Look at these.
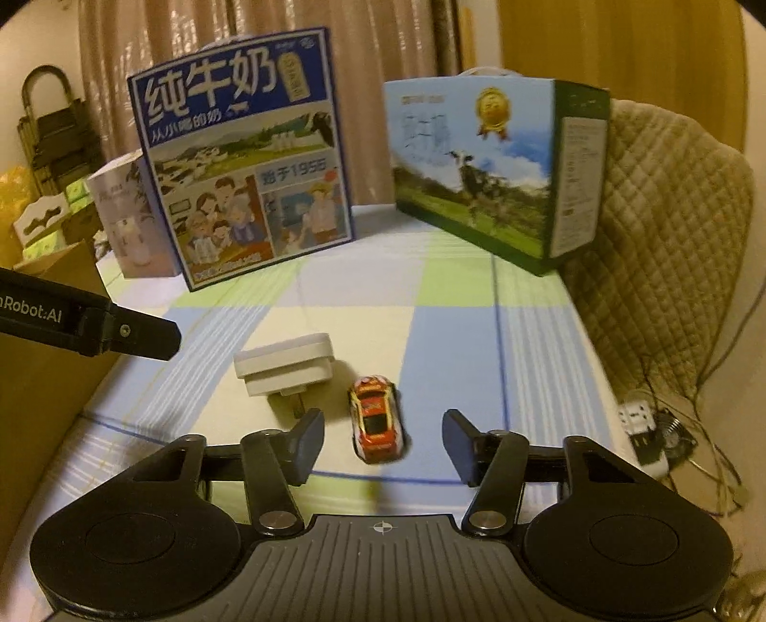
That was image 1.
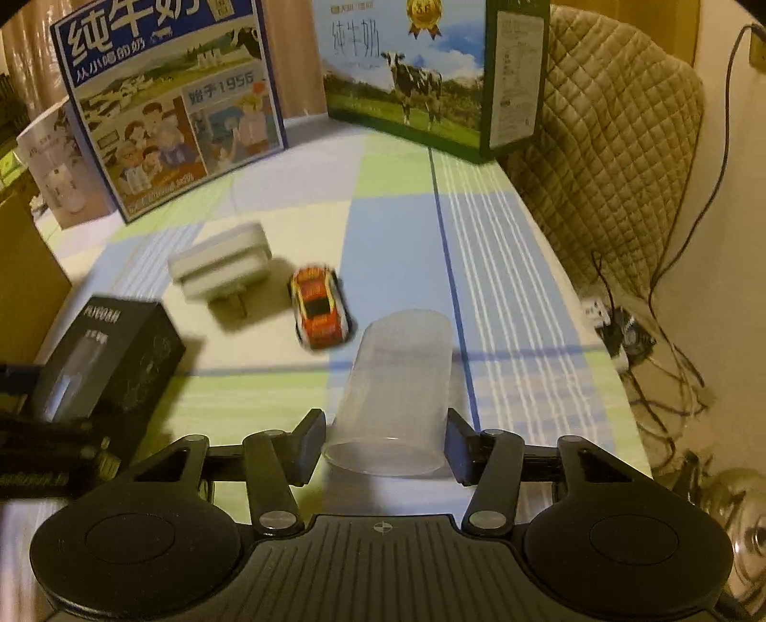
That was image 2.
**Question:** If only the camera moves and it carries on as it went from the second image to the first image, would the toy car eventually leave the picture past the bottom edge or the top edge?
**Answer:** the bottom edge

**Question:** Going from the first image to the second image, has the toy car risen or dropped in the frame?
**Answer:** risen

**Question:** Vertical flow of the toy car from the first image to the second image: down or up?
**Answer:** up

